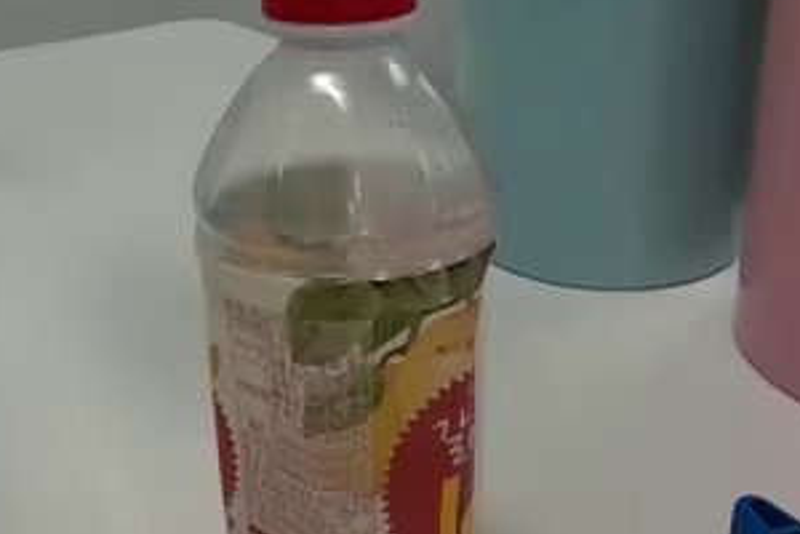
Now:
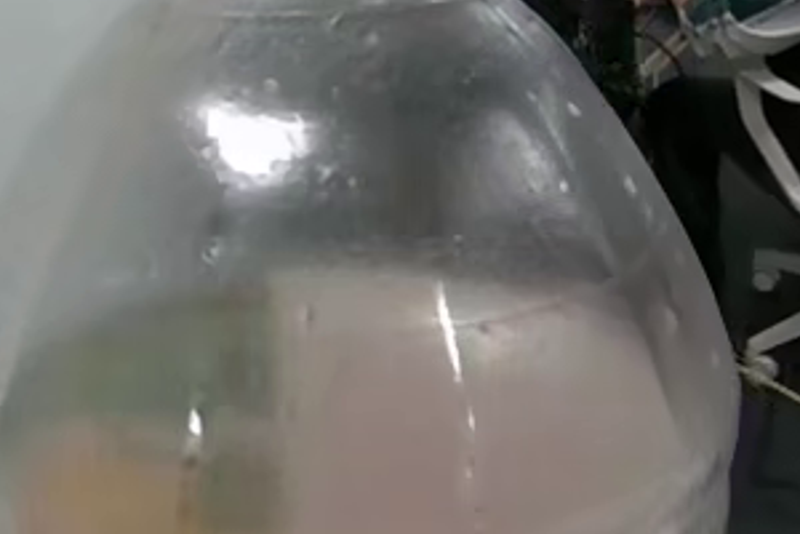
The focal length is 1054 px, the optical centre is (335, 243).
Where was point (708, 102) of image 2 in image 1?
out of view
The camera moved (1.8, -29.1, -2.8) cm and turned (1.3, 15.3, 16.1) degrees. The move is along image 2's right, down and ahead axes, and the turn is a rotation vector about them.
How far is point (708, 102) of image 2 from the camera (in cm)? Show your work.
Match in image 1: out of view, so can't triangulate
Depth: about 224.0 cm
